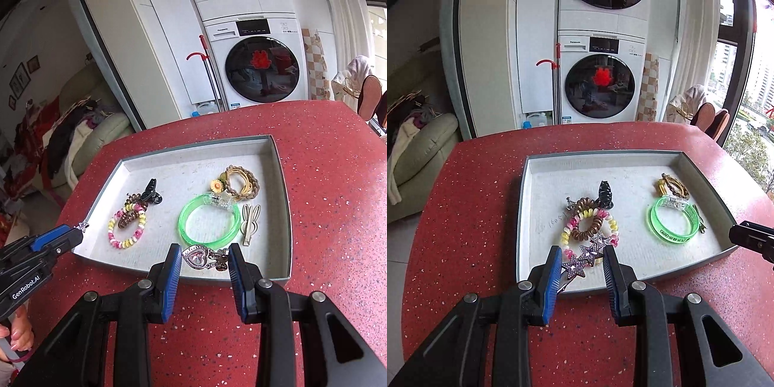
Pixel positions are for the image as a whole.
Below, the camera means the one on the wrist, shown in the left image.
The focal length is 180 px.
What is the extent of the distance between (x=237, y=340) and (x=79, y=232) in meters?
0.198

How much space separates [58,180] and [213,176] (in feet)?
4.122

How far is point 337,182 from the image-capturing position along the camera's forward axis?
19.8 cm

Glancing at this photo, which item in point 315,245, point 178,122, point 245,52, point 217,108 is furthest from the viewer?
point 217,108

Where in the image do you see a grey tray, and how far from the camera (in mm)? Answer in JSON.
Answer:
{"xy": [283, 208], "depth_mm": 182}

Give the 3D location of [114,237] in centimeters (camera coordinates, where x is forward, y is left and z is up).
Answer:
(25.9, 12.3, -6.7)

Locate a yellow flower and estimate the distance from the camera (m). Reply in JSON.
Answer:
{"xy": [216, 186], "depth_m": 0.242}

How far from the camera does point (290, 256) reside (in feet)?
0.441

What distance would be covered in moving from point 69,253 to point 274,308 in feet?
1.189

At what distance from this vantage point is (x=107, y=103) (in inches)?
46.31

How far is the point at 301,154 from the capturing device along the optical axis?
0.255 meters

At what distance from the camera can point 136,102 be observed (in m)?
1.019

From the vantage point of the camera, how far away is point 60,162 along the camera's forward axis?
3.222 ft

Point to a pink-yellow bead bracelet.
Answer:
(126, 226)

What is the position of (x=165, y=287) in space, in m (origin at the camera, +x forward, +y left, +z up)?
(0.072, 0.013, -0.041)

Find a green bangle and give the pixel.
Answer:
[208, 223]

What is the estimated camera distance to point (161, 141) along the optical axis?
42.2cm

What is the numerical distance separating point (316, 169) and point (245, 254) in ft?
0.547

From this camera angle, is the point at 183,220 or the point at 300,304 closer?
the point at 300,304

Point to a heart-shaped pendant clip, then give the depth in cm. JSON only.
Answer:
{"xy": [198, 257], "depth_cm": 12.1}

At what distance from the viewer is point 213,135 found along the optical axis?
366 mm

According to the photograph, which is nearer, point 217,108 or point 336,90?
point 336,90

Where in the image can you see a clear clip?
(223, 200)
